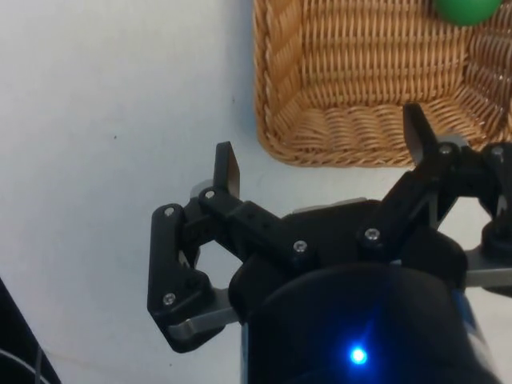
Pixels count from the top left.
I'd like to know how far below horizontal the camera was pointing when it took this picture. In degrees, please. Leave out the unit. 57
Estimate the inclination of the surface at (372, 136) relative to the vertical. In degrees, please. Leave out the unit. 16
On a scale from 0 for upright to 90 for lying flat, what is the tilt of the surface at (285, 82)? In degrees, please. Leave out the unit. 25
